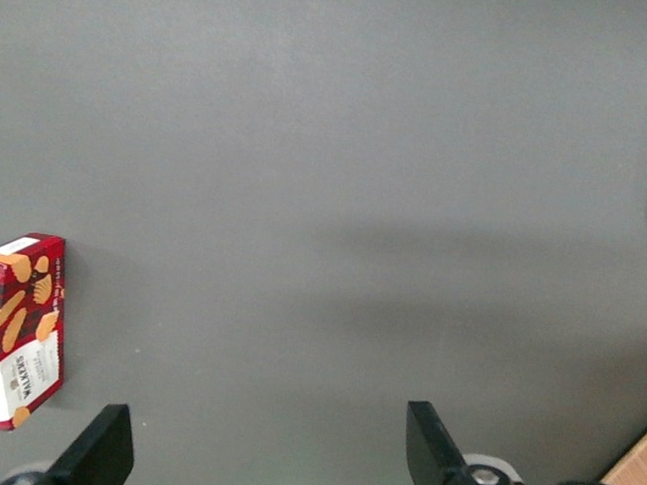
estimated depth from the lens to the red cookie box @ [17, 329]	20.4 in
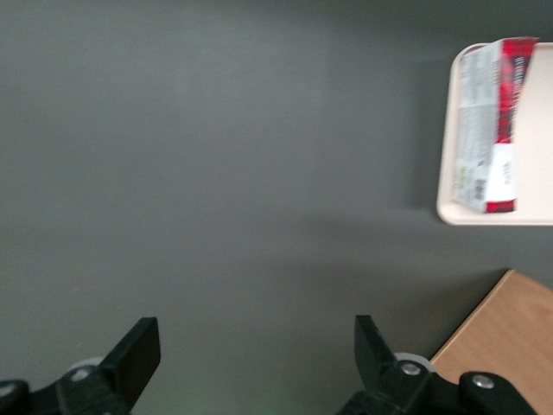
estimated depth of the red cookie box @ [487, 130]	16.7 in
